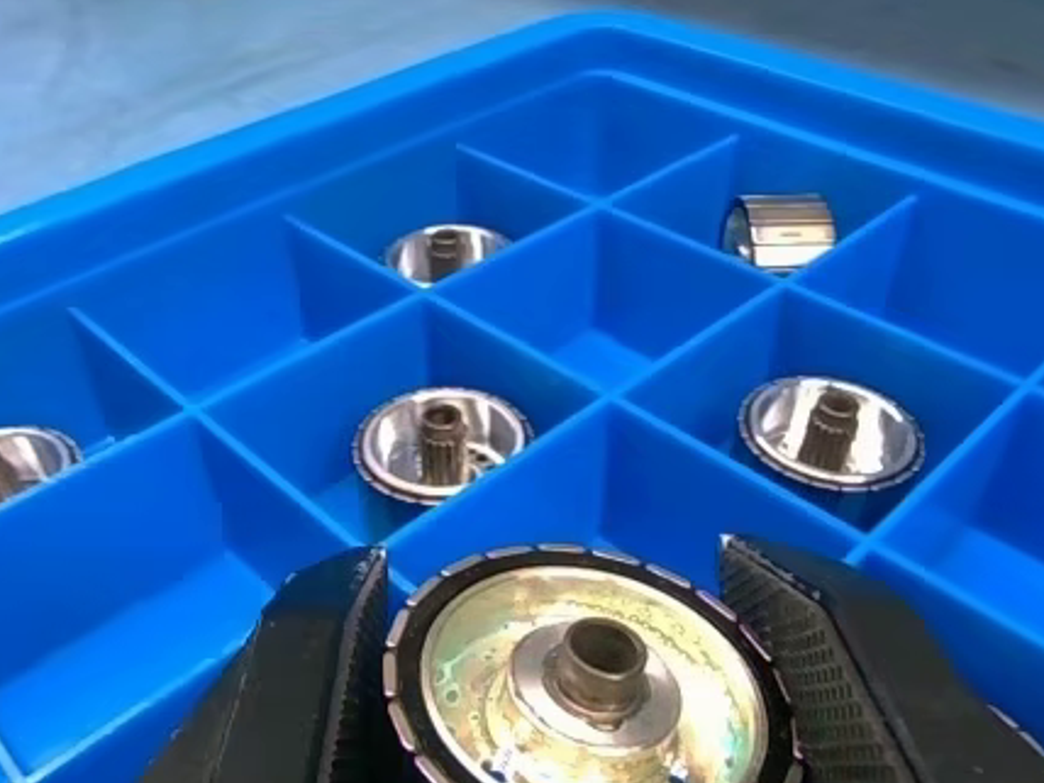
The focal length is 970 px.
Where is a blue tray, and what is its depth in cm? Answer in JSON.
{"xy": [198, 315], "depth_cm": 22.7}
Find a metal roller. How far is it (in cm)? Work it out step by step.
Pixel: (589, 754)
Edge pixels: (384, 775), (801, 775)
Size in pixels = 801 - 384 = 417 px
True size: about 3.3 cm
Depth = focal length * true size / size in pixels = 970 * 3.3 / 417 = 7.7 cm
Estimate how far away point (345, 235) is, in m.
0.245
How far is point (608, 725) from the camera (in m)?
0.075
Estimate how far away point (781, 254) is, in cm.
22.3
